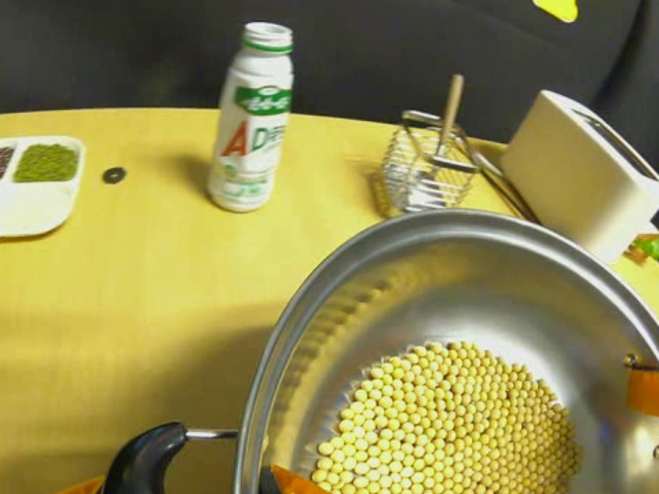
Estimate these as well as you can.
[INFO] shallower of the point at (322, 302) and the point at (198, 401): The point at (322, 302)
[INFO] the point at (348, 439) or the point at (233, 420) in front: The point at (348, 439)
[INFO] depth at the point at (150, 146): 0.48 m
